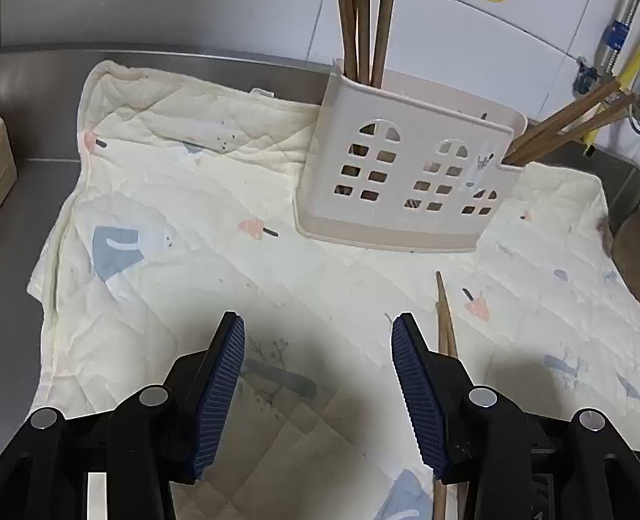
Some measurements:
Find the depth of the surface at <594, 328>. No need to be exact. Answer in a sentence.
From the look of it, the surface at <594, 328> is 342 mm from the camera.
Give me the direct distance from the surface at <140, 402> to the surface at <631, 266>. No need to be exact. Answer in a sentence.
The surface at <140, 402> and the surface at <631, 266> sit about 586 mm from each other.
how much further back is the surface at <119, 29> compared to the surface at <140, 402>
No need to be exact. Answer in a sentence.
The distance from the camera to the surface at <119, 29> exceeds that to the surface at <140, 402> by 201 mm.
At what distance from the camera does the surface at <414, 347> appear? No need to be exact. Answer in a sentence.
From where the picture was taken, the surface at <414, 347> is about 101 mm away.
